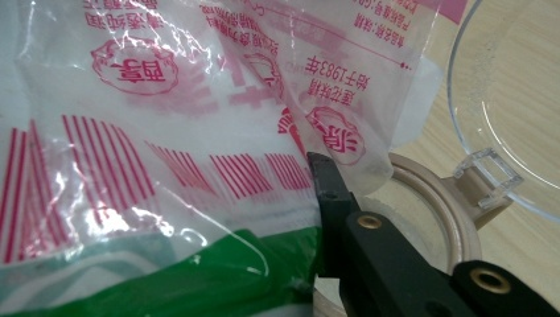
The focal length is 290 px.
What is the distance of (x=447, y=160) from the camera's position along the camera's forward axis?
223 millimetres

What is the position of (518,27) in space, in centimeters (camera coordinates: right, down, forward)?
(24.3, -13.4, 29.1)

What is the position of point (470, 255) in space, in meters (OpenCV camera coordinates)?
(0.057, 0.029, 0.085)

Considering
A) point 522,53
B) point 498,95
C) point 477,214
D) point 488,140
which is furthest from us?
point 522,53

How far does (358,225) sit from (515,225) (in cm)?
18.8

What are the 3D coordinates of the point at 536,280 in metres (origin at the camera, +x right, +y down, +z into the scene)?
(0.156, 0.074, 0.173)

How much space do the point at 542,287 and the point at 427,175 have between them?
0.418 ft

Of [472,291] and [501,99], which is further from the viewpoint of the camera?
[501,99]

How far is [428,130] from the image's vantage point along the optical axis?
0.240m

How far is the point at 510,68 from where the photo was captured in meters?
0.264

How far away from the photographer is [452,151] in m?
0.227

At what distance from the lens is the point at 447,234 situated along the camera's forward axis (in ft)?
0.361

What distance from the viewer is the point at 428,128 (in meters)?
0.241

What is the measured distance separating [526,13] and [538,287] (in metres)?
0.282

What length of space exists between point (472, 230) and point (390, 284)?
0.074 meters

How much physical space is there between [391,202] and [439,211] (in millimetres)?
98

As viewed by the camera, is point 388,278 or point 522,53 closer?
point 388,278

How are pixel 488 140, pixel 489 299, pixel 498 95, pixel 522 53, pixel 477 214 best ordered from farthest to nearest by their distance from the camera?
pixel 522 53 > pixel 498 95 > pixel 488 140 > pixel 477 214 > pixel 489 299

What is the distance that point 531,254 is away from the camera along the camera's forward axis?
0.181 m

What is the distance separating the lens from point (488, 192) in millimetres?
106

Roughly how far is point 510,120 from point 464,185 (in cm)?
17.2

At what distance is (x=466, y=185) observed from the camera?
0.370 feet

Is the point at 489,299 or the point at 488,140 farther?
the point at 488,140
